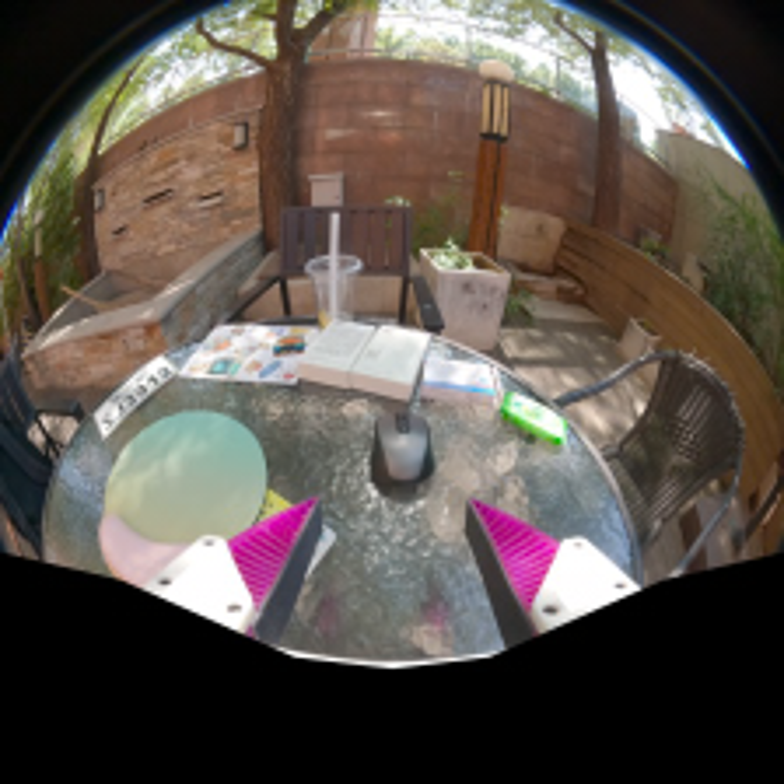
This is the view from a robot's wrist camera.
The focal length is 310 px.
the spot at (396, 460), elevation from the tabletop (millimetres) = 28
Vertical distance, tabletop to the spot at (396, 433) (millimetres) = 31
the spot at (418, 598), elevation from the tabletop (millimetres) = 0
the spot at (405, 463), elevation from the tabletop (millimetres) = 27
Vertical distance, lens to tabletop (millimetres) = 257
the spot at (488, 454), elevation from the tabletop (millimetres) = 0
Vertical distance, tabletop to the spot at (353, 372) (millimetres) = 23
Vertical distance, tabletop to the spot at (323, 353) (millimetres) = 25
